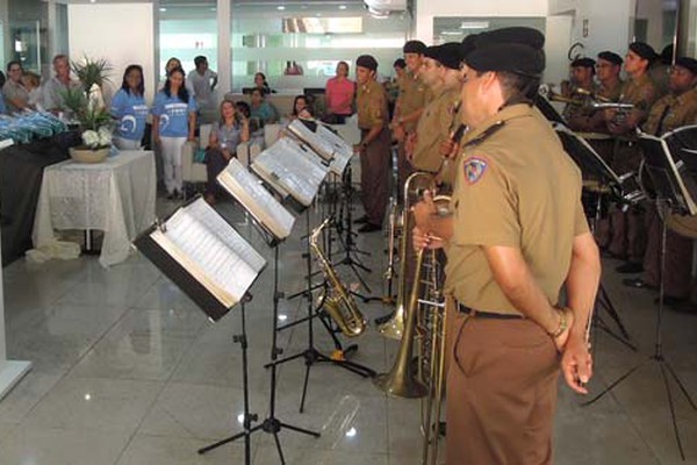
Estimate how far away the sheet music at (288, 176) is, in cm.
346.7
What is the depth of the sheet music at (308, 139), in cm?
430.5
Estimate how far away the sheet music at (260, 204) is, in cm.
286.3
